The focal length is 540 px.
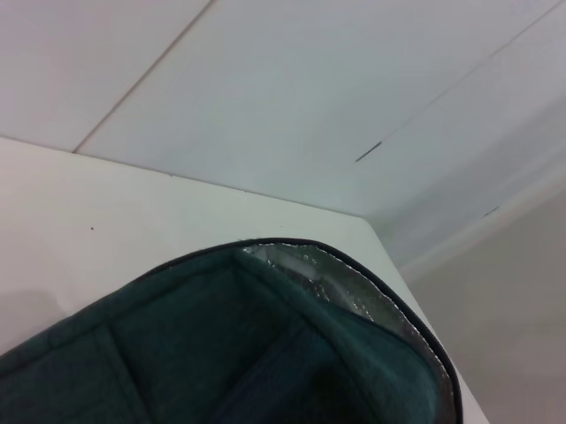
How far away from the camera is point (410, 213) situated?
102.1 centimetres

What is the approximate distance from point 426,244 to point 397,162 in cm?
54.5

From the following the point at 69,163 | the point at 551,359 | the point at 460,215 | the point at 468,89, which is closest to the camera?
the point at 69,163

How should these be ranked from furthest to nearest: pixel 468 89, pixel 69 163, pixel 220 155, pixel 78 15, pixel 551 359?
pixel 551 359
pixel 468 89
pixel 220 155
pixel 69 163
pixel 78 15

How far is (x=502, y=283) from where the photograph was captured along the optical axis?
4.882 feet

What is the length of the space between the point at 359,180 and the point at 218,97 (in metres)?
0.351

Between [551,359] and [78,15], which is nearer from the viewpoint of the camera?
[78,15]

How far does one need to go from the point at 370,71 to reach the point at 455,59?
11.4 centimetres

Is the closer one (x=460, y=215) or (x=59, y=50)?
(x=59, y=50)

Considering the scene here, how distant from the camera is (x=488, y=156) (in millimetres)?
916

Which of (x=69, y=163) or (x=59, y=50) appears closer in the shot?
(x=59, y=50)

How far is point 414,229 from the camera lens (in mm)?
1128

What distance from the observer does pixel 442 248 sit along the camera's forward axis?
1.374m

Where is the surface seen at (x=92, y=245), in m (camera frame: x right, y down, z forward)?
(-0.140, 0.023, 0.410)

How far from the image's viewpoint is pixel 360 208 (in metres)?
0.894

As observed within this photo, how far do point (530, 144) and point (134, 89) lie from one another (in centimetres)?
75.5

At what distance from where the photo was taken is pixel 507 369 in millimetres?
1496

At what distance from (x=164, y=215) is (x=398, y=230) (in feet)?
2.235

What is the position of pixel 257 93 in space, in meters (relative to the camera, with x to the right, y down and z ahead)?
(-0.018, -0.113, 0.500)

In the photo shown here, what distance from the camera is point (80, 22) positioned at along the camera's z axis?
0.355 m

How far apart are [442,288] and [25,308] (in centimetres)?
139.8

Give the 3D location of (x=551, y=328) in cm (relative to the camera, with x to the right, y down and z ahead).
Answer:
(72.2, 30.1, 143.4)

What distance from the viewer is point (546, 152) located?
3.356ft
